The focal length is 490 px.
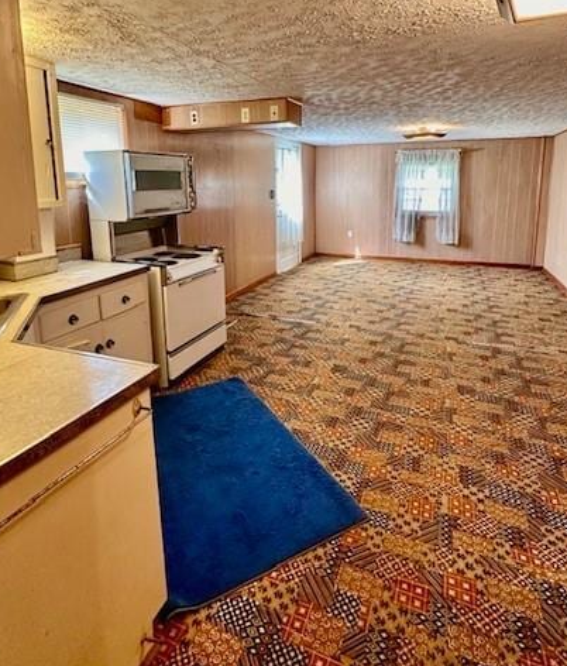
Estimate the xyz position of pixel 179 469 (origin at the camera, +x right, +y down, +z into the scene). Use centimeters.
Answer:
(-54, 71, 259)

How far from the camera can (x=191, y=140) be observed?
191 inches

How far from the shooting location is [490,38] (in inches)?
97.3

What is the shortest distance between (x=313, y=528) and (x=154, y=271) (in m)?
2.03

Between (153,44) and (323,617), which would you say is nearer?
(323,617)

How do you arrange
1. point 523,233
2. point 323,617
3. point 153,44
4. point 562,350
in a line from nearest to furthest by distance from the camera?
point 323,617 < point 153,44 < point 562,350 < point 523,233

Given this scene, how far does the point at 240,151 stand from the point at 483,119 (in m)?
2.84

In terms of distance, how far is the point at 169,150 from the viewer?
458 cm

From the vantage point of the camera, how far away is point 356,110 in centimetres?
471

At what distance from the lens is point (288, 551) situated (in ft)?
6.57

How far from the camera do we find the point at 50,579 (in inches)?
45.1

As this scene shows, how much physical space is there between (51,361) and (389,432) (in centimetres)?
196

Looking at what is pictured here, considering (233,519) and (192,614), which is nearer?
(192,614)

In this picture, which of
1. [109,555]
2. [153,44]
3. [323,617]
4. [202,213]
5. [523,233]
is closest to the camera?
[109,555]

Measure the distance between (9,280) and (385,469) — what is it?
234 cm

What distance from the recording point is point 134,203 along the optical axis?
11.3 feet

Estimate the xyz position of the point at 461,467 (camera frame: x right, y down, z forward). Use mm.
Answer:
(922, 691, 2536)

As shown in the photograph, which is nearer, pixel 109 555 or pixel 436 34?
pixel 109 555

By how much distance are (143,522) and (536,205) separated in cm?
788

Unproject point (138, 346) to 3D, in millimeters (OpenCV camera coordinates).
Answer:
(-959, 84, 3266)

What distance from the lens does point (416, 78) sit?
10.9ft

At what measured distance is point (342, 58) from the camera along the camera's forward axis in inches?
111

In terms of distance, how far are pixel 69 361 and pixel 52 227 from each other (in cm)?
192
